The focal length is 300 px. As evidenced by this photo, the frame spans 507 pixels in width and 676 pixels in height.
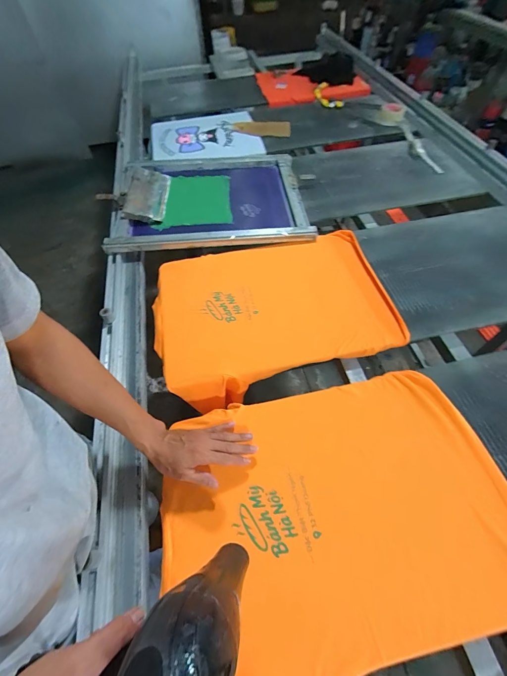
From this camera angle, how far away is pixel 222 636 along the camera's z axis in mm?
249

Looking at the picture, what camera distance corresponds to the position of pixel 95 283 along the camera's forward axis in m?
1.853

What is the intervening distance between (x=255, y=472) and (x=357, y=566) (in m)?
0.208

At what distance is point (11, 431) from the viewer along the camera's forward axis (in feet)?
0.842

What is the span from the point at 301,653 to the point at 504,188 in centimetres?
124.5

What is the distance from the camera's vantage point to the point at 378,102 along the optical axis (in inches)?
51.31

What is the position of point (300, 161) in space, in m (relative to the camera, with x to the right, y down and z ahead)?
(0.180, -0.680, 1.144)

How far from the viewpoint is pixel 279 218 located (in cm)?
90.3

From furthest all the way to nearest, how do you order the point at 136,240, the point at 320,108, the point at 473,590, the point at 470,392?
1. the point at 320,108
2. the point at 136,240
3. the point at 470,392
4. the point at 473,590

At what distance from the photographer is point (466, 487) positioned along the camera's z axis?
50.9cm

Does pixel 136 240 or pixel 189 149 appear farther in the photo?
pixel 189 149

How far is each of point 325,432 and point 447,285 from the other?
50.4 cm

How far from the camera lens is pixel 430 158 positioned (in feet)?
3.492

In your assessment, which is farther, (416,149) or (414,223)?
(416,149)

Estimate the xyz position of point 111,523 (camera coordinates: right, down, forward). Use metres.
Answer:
(-0.241, 0.316, 0.506)

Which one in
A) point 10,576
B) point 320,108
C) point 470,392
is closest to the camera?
point 10,576

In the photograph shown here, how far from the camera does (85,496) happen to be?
38.0cm

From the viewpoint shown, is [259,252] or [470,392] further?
[259,252]

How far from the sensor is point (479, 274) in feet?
2.524

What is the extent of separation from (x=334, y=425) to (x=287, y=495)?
0.530ft

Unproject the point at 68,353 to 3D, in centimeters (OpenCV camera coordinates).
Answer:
(-25.7, 2.2, 41.2)

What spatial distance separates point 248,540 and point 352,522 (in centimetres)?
17.6

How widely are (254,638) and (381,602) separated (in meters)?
0.190
